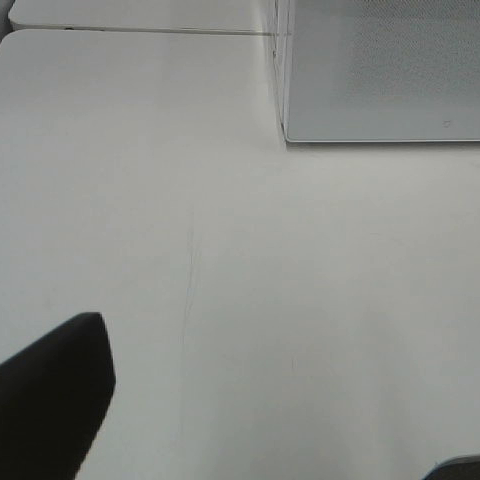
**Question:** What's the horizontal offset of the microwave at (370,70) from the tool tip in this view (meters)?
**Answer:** 0.061 m right

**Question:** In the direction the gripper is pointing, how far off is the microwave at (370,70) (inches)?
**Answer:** ~15.4 in

